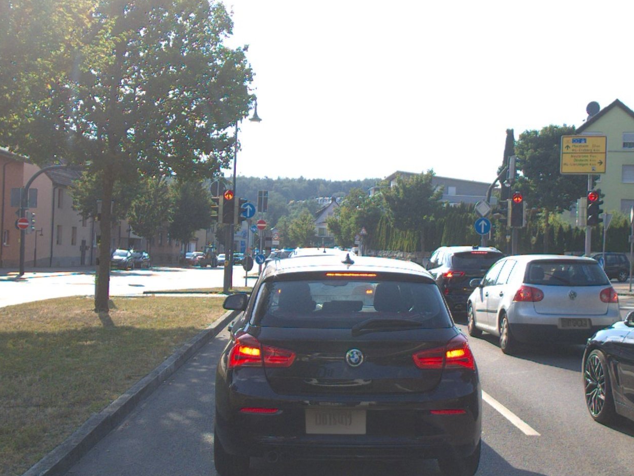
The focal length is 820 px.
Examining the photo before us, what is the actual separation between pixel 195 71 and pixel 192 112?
1.45m

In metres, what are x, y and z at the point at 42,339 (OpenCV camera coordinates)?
(-4.18, 1.47, 12.51)

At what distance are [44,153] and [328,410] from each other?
12.9 metres

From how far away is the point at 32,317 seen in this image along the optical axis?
53.7ft

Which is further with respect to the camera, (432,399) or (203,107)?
(203,107)

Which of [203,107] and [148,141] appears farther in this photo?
[203,107]

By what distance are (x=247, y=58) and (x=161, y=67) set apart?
2461mm

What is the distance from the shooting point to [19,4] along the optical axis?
6015 mm

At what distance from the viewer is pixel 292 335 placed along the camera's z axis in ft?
16.4

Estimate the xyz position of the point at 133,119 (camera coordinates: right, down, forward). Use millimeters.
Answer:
(-3293, -2023, 14754)

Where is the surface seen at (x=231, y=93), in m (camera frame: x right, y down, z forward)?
(-1.74, -2.80, 16.75)

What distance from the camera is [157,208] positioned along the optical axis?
75200 mm

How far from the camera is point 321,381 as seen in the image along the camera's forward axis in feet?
15.9

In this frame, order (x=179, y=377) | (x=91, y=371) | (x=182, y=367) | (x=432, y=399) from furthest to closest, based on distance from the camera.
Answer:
(x=182, y=367) > (x=179, y=377) > (x=91, y=371) > (x=432, y=399)

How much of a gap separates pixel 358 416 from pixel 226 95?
42.1 feet

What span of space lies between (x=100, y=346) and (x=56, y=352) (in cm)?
91

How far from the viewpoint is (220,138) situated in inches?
655

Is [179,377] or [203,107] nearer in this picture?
[179,377]

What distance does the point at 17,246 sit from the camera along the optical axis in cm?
5533

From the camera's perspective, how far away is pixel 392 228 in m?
74.7

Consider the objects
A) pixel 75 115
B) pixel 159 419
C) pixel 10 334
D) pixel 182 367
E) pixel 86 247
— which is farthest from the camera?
pixel 86 247

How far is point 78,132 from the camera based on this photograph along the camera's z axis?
17002 millimetres

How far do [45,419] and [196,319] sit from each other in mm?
9907
